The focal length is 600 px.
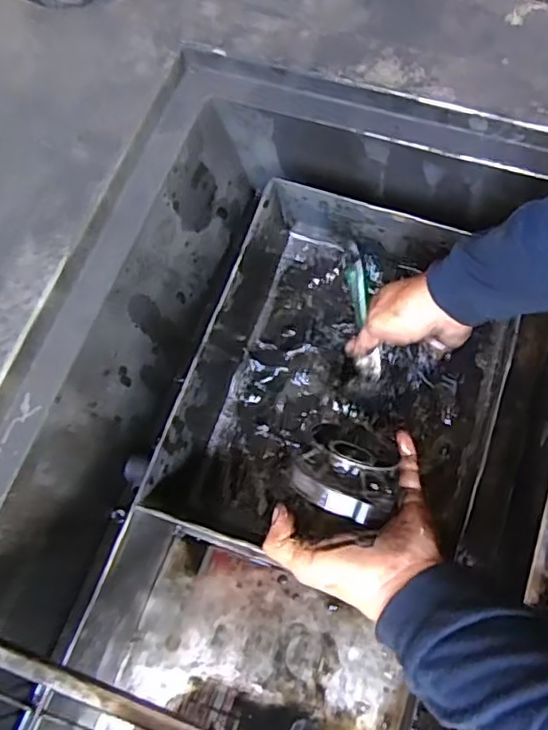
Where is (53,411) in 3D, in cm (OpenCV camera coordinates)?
(-16.7, 3.5, 51.7)

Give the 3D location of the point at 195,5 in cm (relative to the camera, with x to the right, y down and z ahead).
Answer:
(-6.8, -33.4, 55.6)

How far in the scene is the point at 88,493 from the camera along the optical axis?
2.037 ft

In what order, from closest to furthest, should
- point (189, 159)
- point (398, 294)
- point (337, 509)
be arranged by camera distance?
point (337, 509)
point (398, 294)
point (189, 159)

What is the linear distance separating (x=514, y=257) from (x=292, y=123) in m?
0.256

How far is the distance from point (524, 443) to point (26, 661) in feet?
1.483

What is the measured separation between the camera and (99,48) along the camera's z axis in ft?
1.840

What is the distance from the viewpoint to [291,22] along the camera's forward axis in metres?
0.532

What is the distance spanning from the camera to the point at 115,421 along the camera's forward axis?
1.974 ft

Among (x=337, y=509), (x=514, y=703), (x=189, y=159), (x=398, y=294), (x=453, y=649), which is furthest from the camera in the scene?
(x=189, y=159)

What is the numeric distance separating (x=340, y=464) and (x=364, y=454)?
57 millimetres

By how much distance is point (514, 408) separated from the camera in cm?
60.0

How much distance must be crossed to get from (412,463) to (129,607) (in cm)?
29.0

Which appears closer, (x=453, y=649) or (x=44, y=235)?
(x=453, y=649)

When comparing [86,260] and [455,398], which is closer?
[86,260]

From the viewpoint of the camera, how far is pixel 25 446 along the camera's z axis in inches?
20.02

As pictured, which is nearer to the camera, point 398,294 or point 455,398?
point 398,294

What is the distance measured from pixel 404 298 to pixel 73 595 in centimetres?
42.8

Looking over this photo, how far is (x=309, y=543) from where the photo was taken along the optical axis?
44.0 centimetres

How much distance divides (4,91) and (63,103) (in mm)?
59

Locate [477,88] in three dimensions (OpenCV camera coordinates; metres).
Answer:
(0.174, -0.235, 0.474)

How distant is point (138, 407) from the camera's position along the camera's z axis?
632 millimetres

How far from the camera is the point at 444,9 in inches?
19.66
